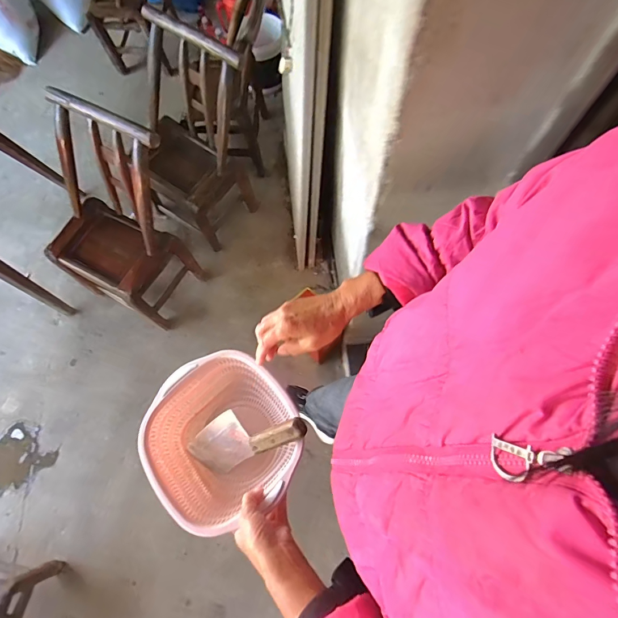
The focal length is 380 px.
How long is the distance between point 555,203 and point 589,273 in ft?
0.165

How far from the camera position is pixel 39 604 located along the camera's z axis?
1315 mm

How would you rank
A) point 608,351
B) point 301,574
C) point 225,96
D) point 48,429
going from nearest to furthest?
point 608,351 < point 301,574 < point 225,96 < point 48,429

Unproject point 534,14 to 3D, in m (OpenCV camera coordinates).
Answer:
(0.241, -0.315, 0.406)

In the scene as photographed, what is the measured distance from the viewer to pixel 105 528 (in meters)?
1.404

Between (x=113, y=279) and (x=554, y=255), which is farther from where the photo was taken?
(x=113, y=279)

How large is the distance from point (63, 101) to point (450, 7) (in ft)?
4.141

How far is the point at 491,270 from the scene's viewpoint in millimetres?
251

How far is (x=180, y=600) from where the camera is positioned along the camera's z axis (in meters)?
1.322

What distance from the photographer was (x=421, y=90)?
0.454 m

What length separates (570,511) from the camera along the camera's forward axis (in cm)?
15.5

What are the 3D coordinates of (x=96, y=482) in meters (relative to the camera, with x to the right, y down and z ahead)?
(-0.823, 0.671, 1.465)

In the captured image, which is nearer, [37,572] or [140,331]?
[37,572]

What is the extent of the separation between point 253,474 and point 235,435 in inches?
4.04

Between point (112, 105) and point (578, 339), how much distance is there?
284.6 centimetres

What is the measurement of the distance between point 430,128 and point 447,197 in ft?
0.561

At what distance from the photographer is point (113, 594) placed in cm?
132.4

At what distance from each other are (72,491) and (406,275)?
161.2cm

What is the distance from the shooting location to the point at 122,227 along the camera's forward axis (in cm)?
148.5

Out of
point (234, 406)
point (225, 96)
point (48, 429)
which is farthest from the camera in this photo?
point (48, 429)

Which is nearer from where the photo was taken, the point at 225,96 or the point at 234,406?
the point at 234,406

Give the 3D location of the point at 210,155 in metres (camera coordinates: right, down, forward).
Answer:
(-0.423, -0.655, 1.620)

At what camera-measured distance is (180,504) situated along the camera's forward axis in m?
0.560
